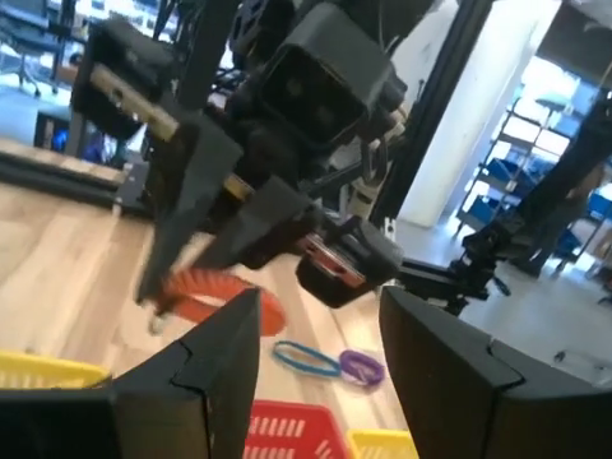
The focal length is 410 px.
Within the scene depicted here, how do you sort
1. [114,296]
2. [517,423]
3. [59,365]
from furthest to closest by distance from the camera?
[114,296], [59,365], [517,423]

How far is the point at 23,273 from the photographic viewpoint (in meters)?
0.407

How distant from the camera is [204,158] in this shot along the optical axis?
6.99 inches

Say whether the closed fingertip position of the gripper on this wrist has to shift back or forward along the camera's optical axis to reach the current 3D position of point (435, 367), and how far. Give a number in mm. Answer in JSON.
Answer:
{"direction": "back", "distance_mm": 33}

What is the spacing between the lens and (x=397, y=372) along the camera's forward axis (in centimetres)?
9.4

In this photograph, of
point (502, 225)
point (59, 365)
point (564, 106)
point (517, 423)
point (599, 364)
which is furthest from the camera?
point (564, 106)

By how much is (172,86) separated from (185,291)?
0.108 m

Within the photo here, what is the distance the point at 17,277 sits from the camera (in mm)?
399

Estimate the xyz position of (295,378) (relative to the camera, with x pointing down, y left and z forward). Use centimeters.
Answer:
(15.0, 1.1, 41.4)

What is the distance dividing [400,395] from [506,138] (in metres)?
4.837

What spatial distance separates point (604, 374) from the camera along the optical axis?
2.693 m

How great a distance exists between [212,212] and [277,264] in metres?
0.440

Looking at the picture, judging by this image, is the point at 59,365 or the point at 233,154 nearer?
the point at 233,154

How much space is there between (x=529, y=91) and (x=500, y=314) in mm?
2751

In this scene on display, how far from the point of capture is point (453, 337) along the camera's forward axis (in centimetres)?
7.6

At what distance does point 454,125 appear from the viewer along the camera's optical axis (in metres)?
4.084

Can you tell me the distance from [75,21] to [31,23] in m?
0.391

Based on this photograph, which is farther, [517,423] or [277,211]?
[277,211]

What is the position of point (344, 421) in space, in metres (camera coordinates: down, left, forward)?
(0.178, -0.036, 0.382)

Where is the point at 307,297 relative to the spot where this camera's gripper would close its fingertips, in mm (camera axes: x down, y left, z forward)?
(76, 3, 471)

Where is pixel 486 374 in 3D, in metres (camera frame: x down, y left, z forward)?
(0.022, -0.027, 0.063)

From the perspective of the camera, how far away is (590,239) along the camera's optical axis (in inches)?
191.35

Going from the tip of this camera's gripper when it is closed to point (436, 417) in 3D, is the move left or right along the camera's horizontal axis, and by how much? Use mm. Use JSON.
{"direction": "right", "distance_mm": 19}

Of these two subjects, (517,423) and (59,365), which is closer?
(517,423)

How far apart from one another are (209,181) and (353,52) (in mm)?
84

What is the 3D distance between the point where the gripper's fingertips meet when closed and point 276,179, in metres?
0.090

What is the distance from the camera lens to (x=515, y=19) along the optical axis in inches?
148.61
